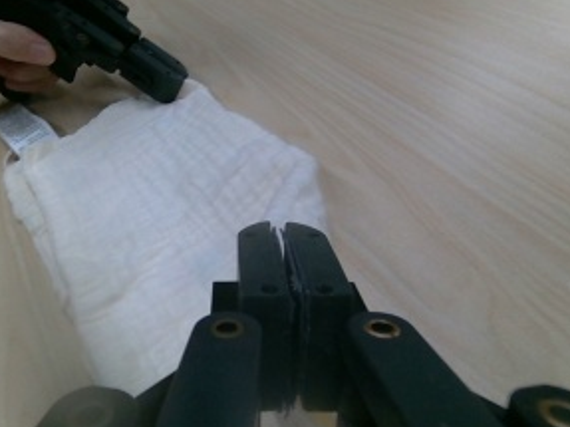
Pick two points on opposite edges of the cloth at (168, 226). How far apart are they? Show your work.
Real size: about 14.5 cm
Endpoints: (56, 284), (309, 155)
Size in the image = sqrt((309 - 56)^2 + (284 - 155)^2) = 284 px
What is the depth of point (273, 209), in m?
0.207
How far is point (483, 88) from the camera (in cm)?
24.6
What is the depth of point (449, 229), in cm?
19.1
